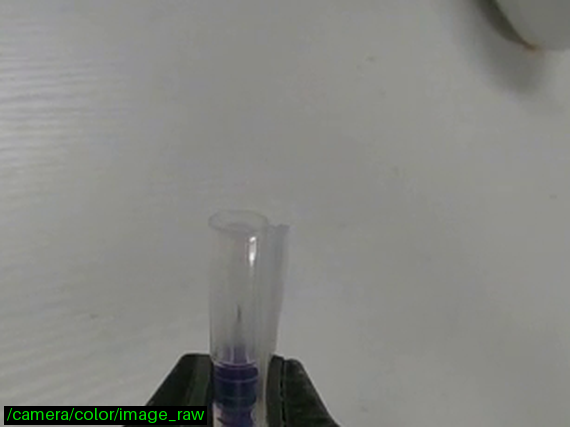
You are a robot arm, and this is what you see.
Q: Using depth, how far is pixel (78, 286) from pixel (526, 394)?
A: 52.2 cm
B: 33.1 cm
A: B
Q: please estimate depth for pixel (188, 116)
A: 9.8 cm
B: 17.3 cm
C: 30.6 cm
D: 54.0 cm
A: C
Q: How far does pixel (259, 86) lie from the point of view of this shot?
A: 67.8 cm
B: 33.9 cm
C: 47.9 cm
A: B
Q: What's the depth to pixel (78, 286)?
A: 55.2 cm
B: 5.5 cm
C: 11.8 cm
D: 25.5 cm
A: D
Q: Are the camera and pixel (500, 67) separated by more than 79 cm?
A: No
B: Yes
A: A
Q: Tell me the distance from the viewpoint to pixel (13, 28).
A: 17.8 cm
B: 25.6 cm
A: B
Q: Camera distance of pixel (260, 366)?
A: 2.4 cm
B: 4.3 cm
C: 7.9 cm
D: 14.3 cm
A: D
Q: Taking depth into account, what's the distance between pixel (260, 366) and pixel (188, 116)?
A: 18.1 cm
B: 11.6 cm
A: A
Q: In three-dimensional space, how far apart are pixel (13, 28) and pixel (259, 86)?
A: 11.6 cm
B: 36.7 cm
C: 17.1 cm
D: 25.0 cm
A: A
